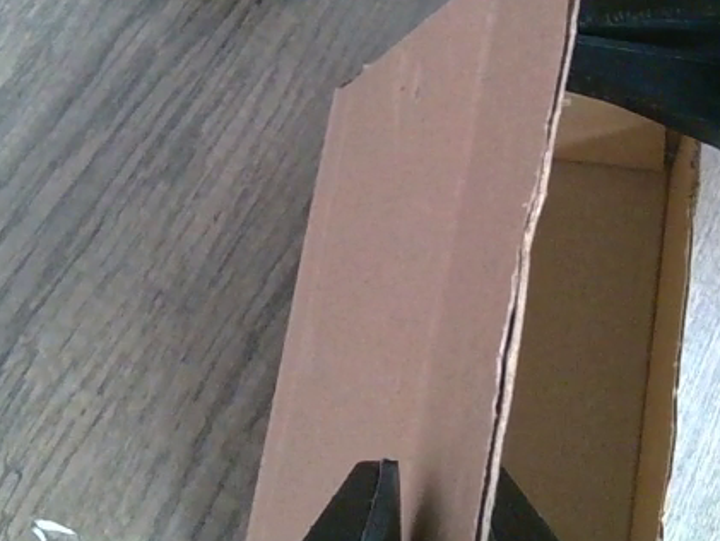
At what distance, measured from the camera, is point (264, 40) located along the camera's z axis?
24.3 centimetres

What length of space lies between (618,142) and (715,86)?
0.09 m

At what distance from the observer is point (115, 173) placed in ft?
0.77

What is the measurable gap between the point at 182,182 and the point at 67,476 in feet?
0.34

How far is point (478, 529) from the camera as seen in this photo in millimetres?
67

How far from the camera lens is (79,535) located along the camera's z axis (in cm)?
22.5

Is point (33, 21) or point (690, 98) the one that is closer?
point (690, 98)

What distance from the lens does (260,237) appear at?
0.780 ft

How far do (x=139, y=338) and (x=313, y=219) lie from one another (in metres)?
0.08

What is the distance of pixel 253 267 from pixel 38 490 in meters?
0.10

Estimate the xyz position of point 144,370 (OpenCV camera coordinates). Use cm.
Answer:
(-7.1, 3.3, 23.1)

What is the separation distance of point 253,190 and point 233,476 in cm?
9.7

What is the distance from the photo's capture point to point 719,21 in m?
0.10

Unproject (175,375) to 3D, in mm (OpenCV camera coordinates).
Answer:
(-61, 35, 232)

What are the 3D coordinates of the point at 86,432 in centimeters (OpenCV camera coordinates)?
(-8.8, 5.2, 22.7)

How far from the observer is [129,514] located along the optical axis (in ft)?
0.74

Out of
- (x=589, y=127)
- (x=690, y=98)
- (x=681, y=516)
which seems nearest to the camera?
(x=690, y=98)

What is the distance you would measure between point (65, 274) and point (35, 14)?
9.0 centimetres

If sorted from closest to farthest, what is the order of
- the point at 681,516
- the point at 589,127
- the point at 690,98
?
the point at 690,98 < the point at 589,127 < the point at 681,516

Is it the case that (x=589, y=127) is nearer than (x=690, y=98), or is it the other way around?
(x=690, y=98)

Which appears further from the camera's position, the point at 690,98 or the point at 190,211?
the point at 190,211

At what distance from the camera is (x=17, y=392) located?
227 mm

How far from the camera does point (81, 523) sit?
0.23 metres
